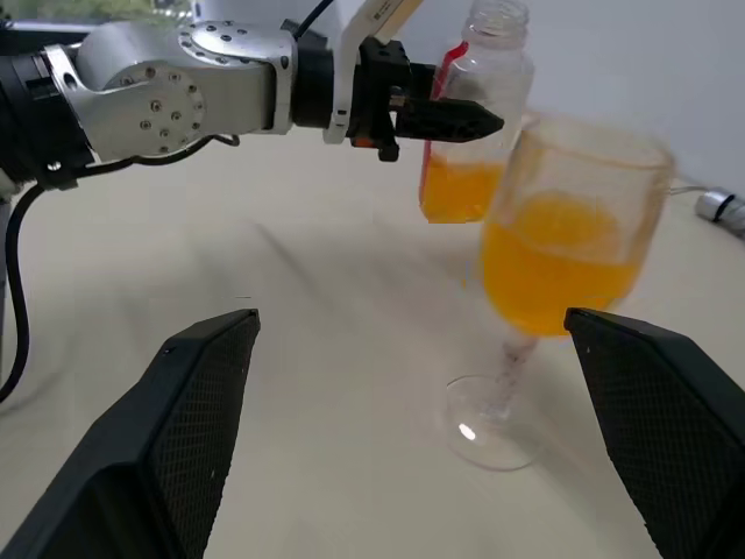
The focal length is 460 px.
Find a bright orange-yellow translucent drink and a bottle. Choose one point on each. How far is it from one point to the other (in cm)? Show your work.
Bright orange-yellow translucent drink: at (554, 261), depth ≈ 18.4 cm
Bottle: at (487, 70), depth ≈ 28.0 cm
Offset in the image plane ≈ 12.1 cm
Depth offset = 28.0 - 18.4 = 9.6 cm
Straight-line distance = sqrt(offset in the image plane^2 + depth offset^2) = sqrt(12.1^2 + 9.6^2) = 15.4 cm
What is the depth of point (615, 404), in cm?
8.5
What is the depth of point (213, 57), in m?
0.241
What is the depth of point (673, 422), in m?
0.069
